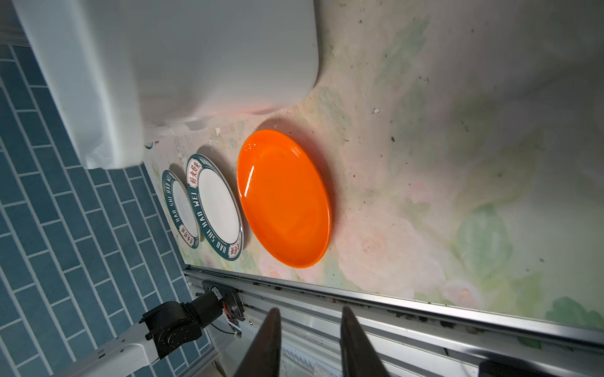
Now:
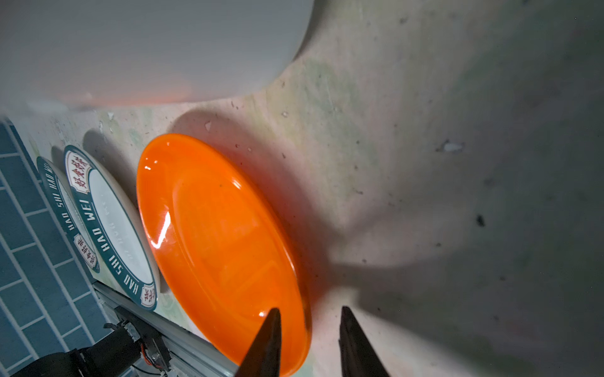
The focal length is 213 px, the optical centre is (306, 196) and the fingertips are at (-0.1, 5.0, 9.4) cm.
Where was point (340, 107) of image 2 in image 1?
[334, 103]
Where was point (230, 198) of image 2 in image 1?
[288, 160]
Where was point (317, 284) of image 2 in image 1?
[334, 199]
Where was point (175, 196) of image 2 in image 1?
[258, 163]
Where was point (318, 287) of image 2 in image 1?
[335, 201]
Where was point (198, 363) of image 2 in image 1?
[265, 303]
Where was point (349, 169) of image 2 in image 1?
[341, 130]
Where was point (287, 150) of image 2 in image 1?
[314, 128]
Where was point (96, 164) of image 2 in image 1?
[209, 160]
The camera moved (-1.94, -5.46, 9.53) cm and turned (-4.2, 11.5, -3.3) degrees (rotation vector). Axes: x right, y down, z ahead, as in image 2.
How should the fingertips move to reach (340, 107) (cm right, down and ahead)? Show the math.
Match in image 1: (334, 103)
Lens distortion: small
With the camera's turn undone = (334, 103) rotated by (4.2, -11.5, 3.3) degrees = (297, 85)
Disparity in x = 297 - 340 = -43 px
Pixels from centre = 297 - 306 = -9 px
Depth = (focal length * move right - pixels from centre * move ahead) / disparity = (213 * (-1.94) - (-9) * 9.53) / (-43) = (-413.22 - (-85.77)) / (-43) = -327.45 / (-43) = 7.6 cm
Right of the camera: about 1.2 cm
Down from the camera: about -3.0 cm
Offset = (right, down, depth) - fingertips = (1.2, -3.0, 7.6) - (-0.1, 5.0, 9.4) = (1.3, -8.0, -1.8) cm
Would closing now pinch that exact spot? no
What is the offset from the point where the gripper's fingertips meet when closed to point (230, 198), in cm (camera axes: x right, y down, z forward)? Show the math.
Match in image 1: (288, 160)
Lens distortion: small
With the camera's turn undone = (288, 160) rotated by (4.2, -11.5, 3.3) degrees = (246, 140)
Disparity in y = 140 - 198 = -58 px
Pixels from centre = 140 - 196 = -56 px
Depth = (focal length * move down - pixels from centre * move ahead) / disparity = (213 * (-5.46) - (-56) * 9.53) / (-58) = (-1162.98 - (-533.68)) / (-58) = -629.3 / (-58) = 10.8 cm
Right of the camera = (x - centre x) * depth / focal length = (230 - 306) * 10.8 / 213 = -3.9 cm
Down from the camera = (y - centre y) * depth / focal length = (198 - 196) * 10.8 / 213 = 0.1 cm
Offset = (right, down, depth) - fingertips = (-3.9, 0.1, 10.8) - (-0.1, 5.0, 9.4) = (-3.8, -4.9, 1.4) cm
Would closing now pinch that exact spot? no
